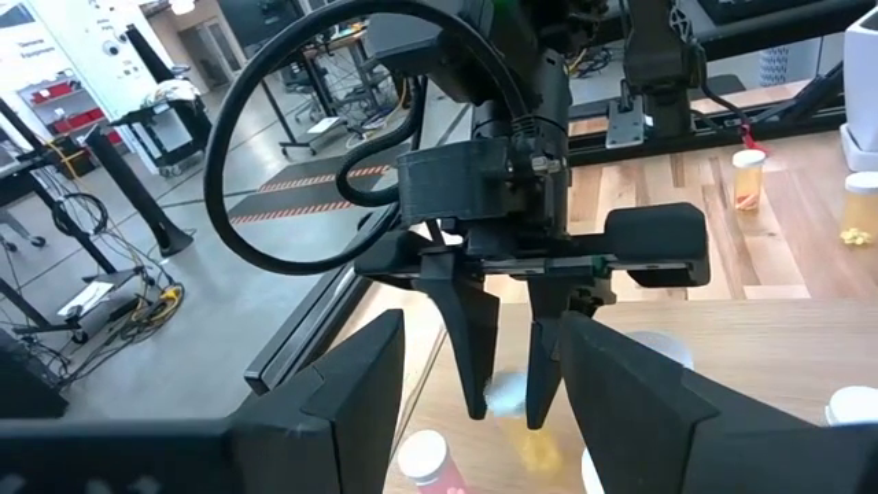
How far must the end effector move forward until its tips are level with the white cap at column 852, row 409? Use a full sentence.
Along the tool axis, the white cap at column 852, row 409 sits beyond the tool tip by 5.2 centimeters.

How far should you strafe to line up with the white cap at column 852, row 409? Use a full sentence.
I need to move sideways to line up with the white cap at column 852, row 409, and the move is 15.9 centimeters right.

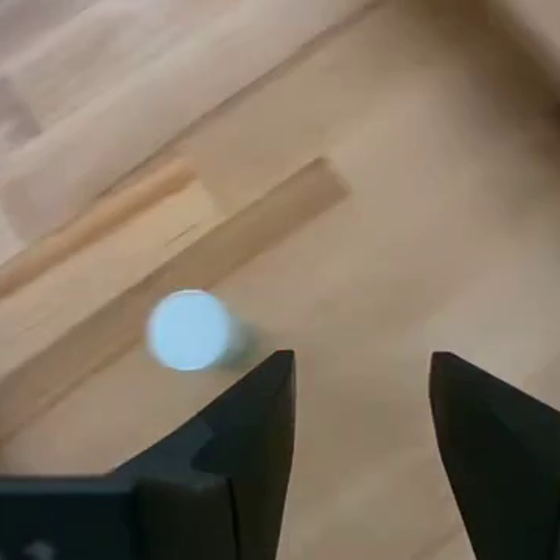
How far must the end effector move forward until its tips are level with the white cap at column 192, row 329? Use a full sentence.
Along the tool axis, the white cap at column 192, row 329 sits beyond the tool tip by 5.2 centimeters.

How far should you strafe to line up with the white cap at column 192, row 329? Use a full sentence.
I need to move sideways to line up with the white cap at column 192, row 329, and the move is 5.1 centimeters left.

